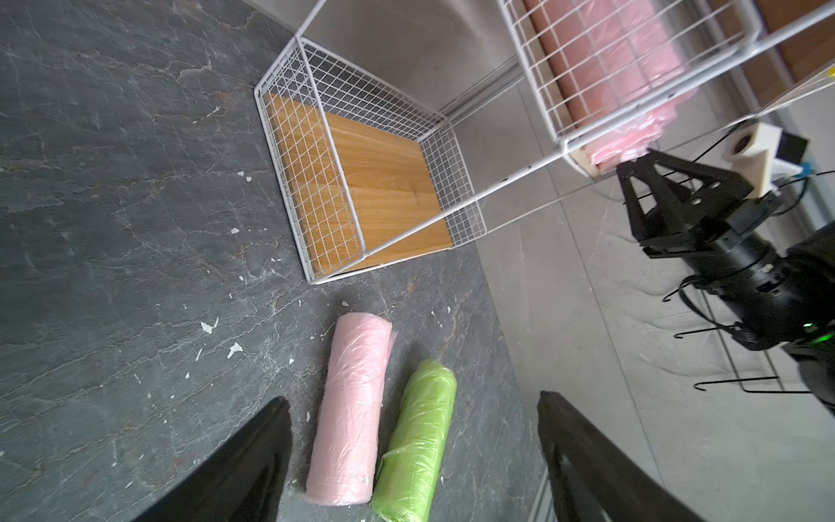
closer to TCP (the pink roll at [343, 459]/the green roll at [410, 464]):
the pink roll
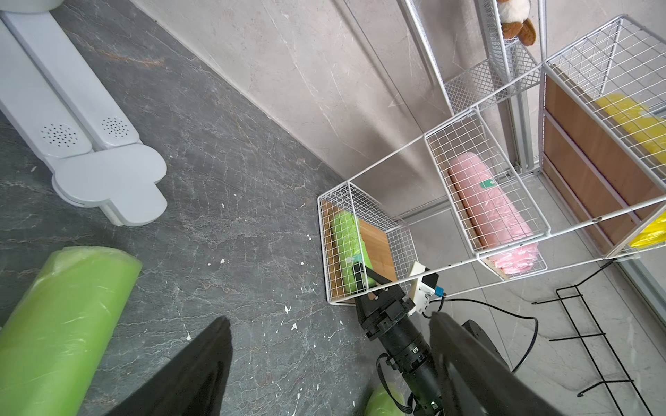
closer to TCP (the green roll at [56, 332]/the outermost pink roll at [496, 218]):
the green roll
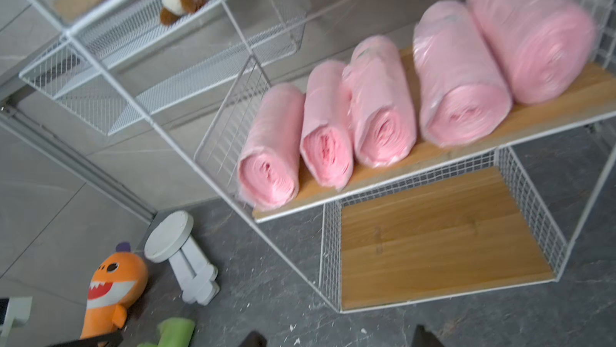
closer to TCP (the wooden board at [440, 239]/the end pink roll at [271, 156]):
the end pink roll
